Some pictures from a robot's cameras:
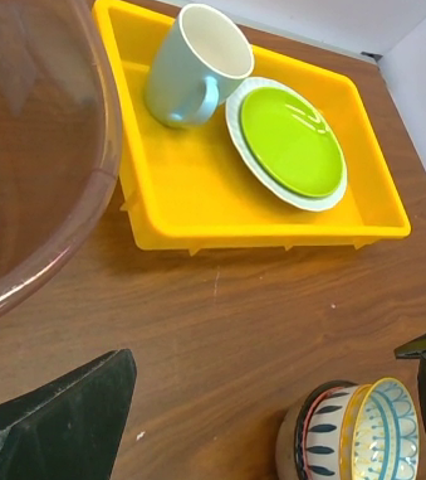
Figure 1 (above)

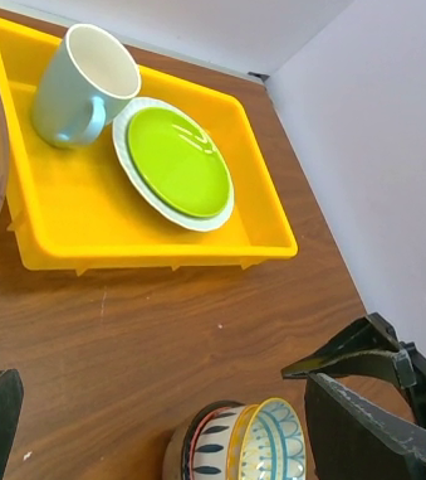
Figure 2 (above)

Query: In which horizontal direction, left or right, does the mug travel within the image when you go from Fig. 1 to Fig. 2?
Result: Left
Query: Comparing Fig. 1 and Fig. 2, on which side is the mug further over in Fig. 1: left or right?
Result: Right
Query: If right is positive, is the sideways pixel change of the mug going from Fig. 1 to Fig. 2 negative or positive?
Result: Negative
